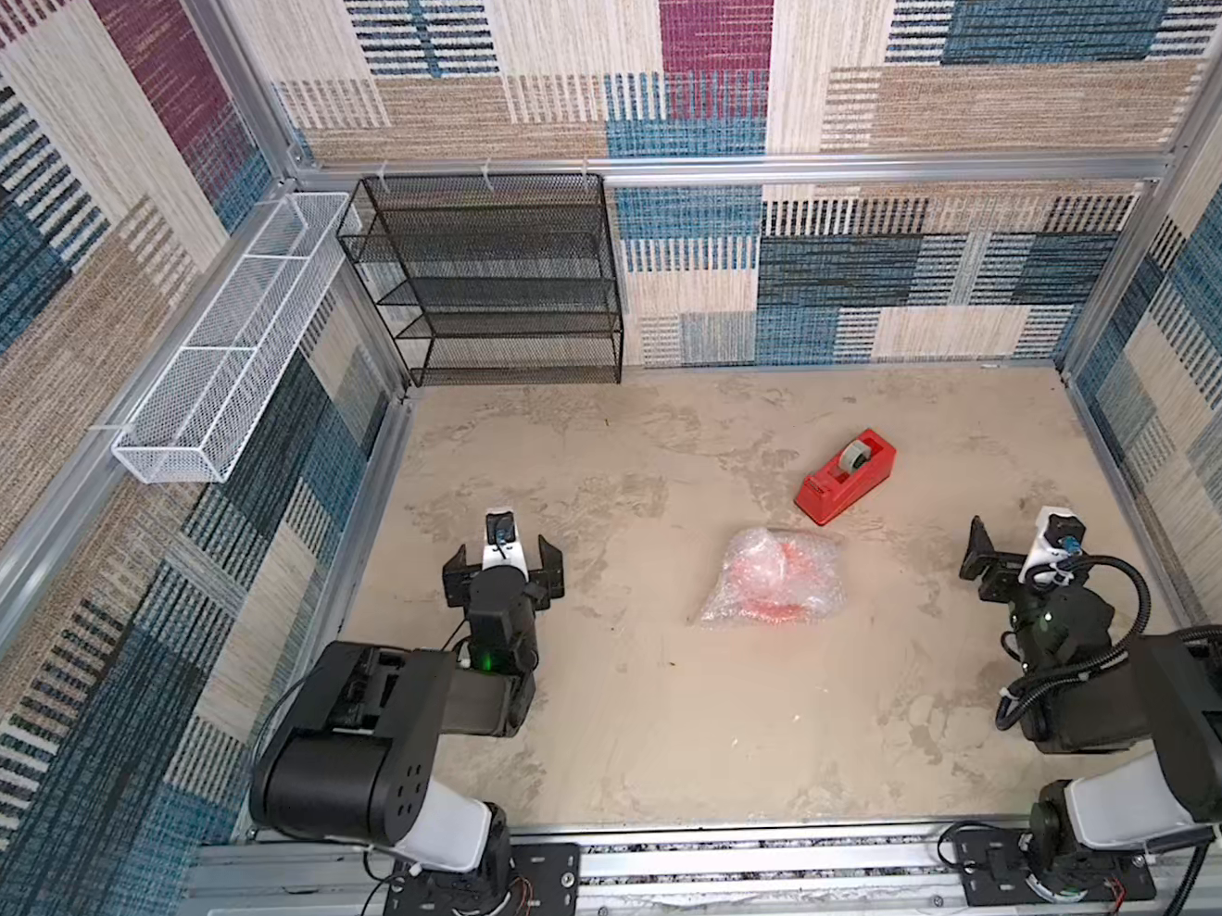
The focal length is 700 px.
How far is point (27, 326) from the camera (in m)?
0.59
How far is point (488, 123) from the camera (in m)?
0.92
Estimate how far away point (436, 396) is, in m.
1.21
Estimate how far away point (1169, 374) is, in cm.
101.1
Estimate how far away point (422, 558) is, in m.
1.02
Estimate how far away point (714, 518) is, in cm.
103.6
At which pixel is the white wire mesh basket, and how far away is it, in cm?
(201, 414), 72.1 cm
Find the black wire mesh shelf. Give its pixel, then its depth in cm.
(486, 280), 111.8 cm
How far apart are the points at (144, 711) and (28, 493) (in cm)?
26.1
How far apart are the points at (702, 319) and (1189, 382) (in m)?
0.72
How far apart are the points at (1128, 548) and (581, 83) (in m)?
0.99
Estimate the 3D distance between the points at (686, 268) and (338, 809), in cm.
86.5
